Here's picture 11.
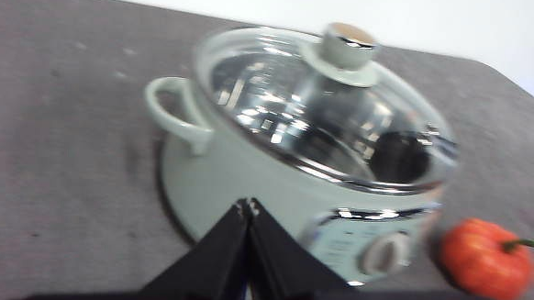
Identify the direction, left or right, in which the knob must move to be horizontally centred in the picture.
Left.
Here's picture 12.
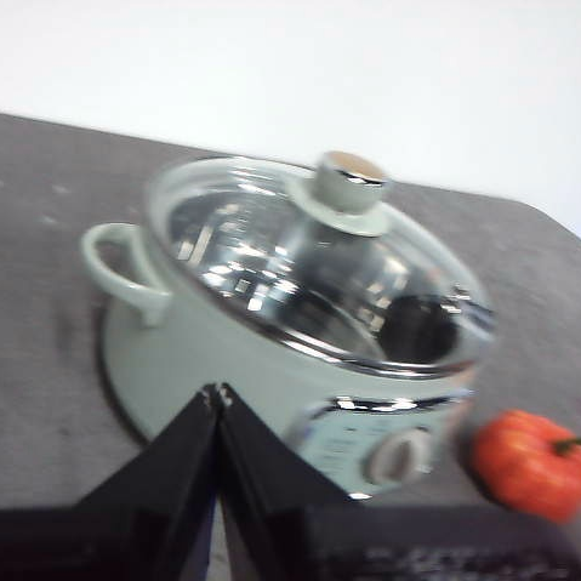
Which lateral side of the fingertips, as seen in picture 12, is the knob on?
Right.
